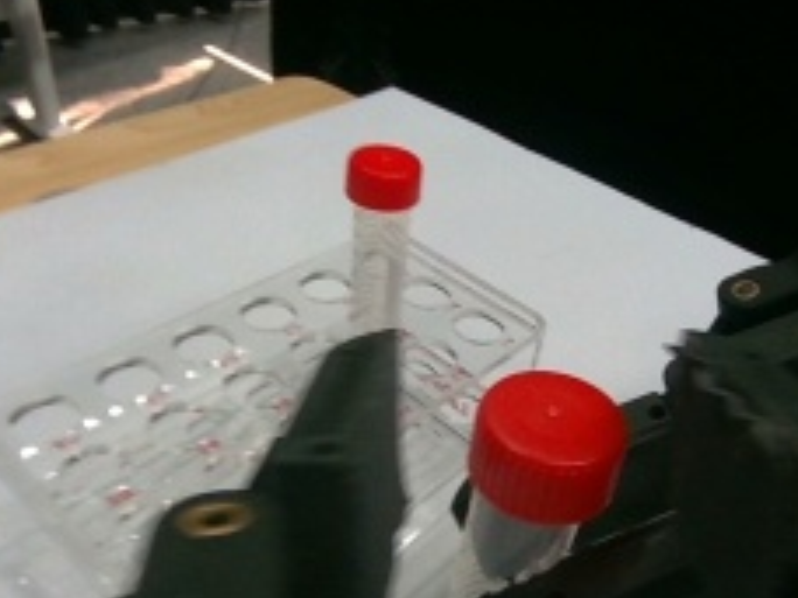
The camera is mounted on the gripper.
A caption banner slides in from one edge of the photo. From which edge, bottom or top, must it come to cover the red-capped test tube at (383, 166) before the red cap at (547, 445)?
top
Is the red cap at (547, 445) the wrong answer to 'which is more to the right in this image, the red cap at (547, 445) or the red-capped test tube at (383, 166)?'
no
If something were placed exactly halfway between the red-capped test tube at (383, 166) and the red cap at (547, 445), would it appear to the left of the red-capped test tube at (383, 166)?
no
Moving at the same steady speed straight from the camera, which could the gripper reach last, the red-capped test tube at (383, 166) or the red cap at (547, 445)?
the red-capped test tube
